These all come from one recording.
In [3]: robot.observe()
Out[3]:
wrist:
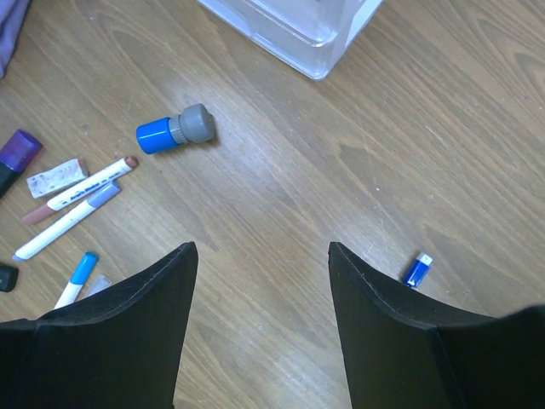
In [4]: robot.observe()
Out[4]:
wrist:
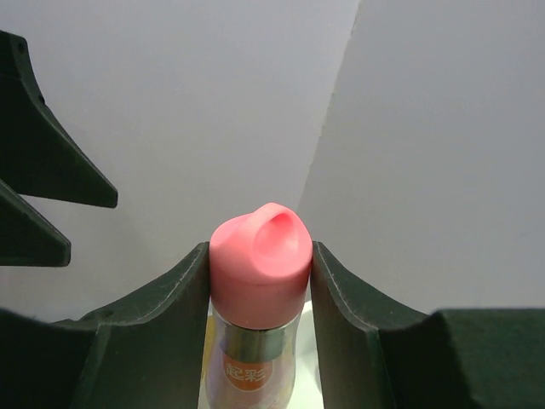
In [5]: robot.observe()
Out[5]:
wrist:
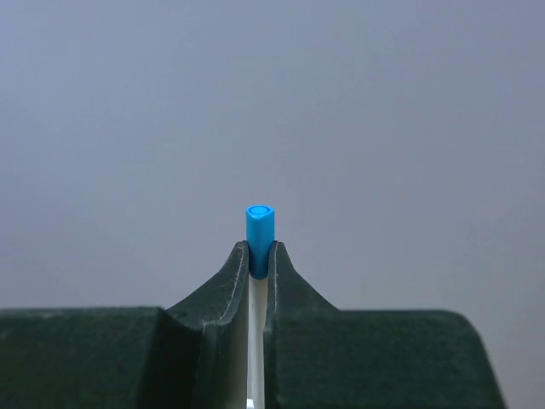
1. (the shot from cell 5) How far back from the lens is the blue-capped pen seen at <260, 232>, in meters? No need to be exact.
0.13 m
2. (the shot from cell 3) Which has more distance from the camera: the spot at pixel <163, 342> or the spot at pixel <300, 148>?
the spot at pixel <300, 148>
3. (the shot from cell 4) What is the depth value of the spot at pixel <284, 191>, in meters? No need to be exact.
0.61 m
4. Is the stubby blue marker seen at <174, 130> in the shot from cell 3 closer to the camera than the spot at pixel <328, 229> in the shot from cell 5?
yes
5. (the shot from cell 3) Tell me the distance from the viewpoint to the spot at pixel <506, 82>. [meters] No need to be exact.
0.30 m
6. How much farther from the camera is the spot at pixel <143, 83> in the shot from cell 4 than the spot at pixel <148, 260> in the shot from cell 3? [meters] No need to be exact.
0.10 m
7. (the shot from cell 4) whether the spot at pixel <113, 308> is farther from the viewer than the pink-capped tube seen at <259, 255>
no
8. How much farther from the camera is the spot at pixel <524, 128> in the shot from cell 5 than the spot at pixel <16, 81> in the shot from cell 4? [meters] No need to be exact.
0.13 m
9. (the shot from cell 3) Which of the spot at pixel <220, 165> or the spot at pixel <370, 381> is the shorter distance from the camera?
the spot at pixel <370, 381>
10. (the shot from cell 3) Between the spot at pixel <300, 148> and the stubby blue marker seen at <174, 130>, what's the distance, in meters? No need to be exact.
0.11 m
